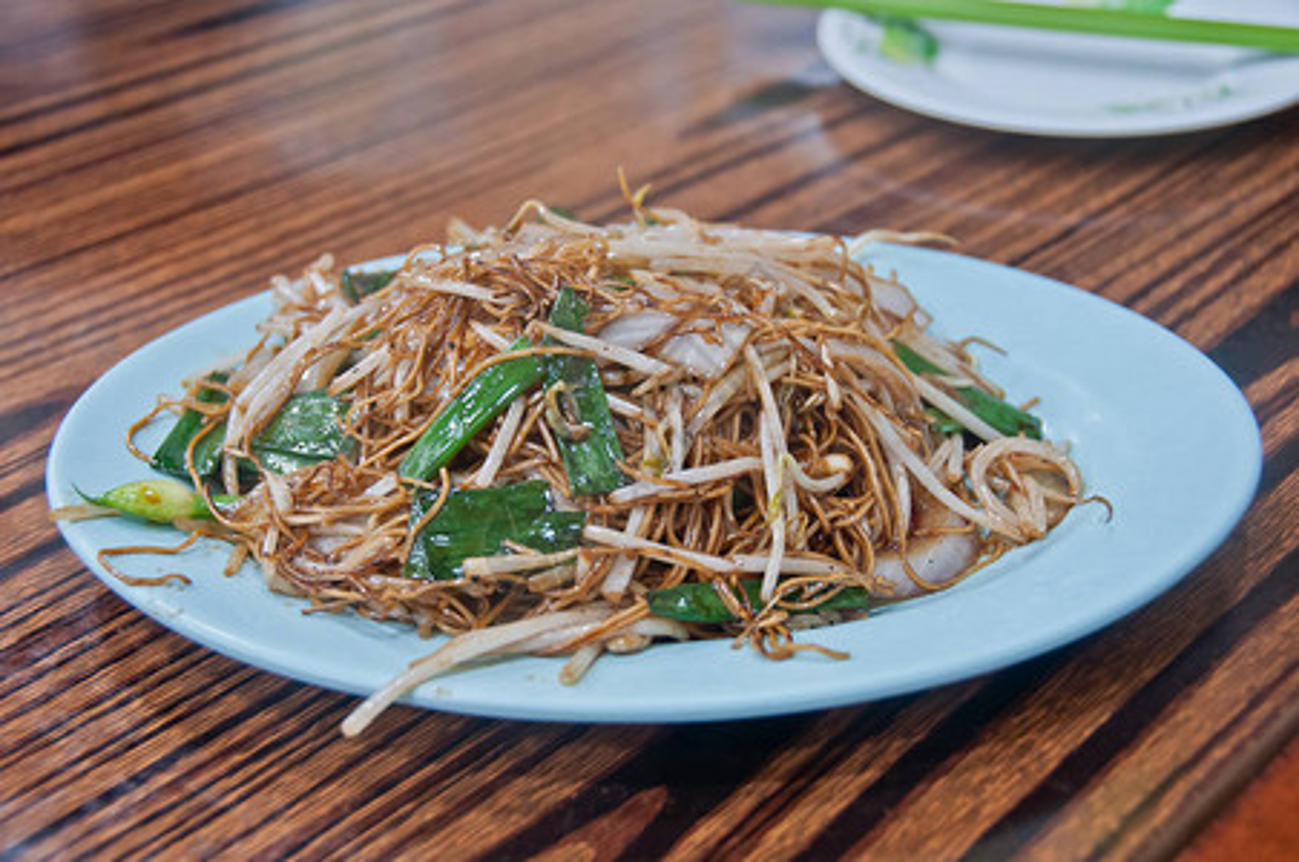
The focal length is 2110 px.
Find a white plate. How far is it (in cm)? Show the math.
Pixel: (900, 645)
Edge pixels: (107, 584), (1254, 481)
Apparent size = √((1254 − 107)² + (584 − 481)²) = 1152 px
Actual size ≈ 26.5 cm
Depth = focal length × actual size ÷ apparent size = 2110 × 26.5 ÷ 1152 = 48.5 cm
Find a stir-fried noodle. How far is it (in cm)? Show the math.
Pixel: (696, 420)
Edge pixels: (188, 446), (1076, 472)
Apparent size = √((1076 − 188)² + (472 − 446)²) = 888 px
Actual size ≈ 21.9 cm
Depth = focal length × actual size ÷ apparent size = 2110 × 21.9 ÷ 888 = 52.0 cm
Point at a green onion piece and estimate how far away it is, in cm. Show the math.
Pixel: (719, 613)
Edge pixels: (650, 604), (869, 599)
Apparent size = √((869 − 650)² + (604 − 599)²) = 219 px
Actual size ≈ 5.0 cm
Depth = focal length × actual size ÷ apparent size = 2110 × 5.0 ÷ 219 = 48.2 cm
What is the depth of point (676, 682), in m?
0.45
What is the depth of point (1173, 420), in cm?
52.8
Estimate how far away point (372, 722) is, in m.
0.48
